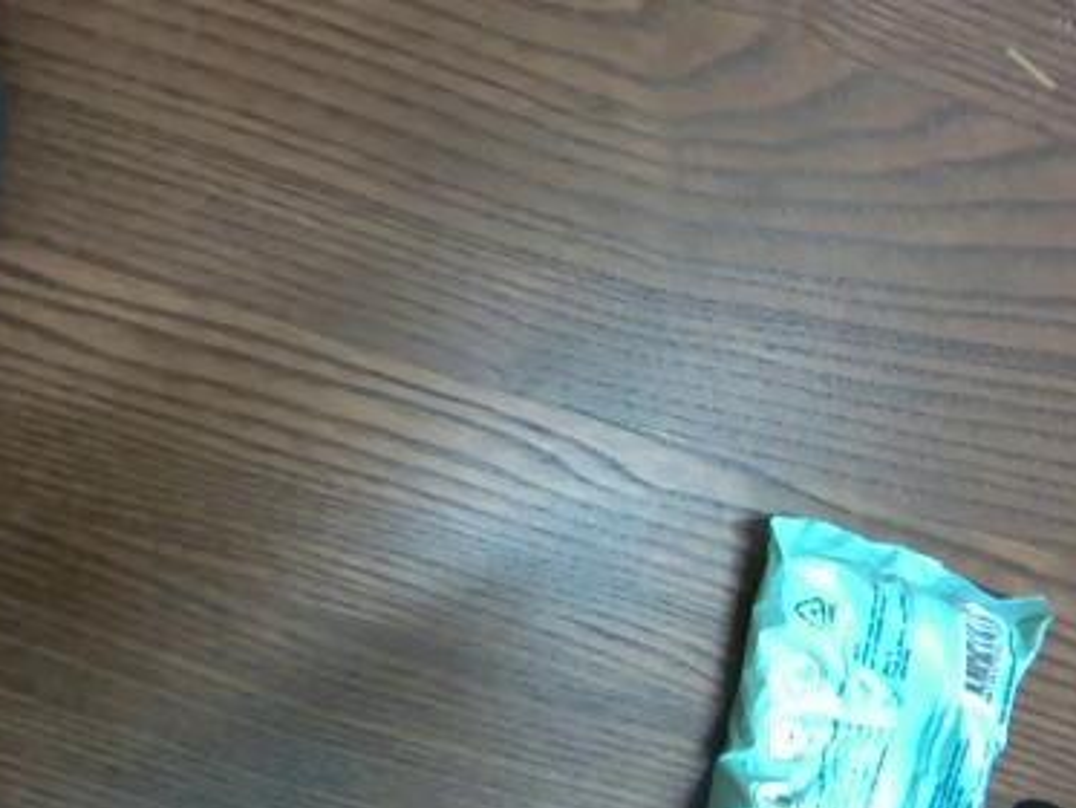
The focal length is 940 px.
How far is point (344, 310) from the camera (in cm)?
26.1
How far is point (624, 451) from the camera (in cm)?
26.8
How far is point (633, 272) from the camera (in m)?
0.268
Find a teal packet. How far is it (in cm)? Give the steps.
Position in the image: (889, 662)
Edges: (729, 749), (982, 806)
Size in the image = sqrt((982 - 729)**2 + (806 - 749)**2) = 259 px
Physical size ~ 6.8 cm
Distance = focal length * physical size / size in the image = 940 * 6.8 / 259 = 24.7 cm
